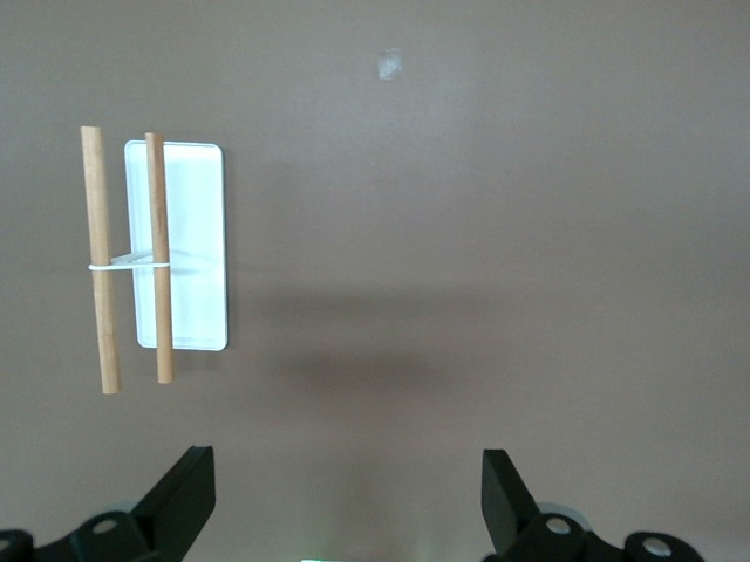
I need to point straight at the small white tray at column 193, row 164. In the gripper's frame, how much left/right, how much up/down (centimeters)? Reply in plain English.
Aligning the claw with the small white tray at column 193, row 164 in the gripper frame takes 19.6 cm left and 16.7 cm up.
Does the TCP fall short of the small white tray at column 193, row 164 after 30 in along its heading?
no
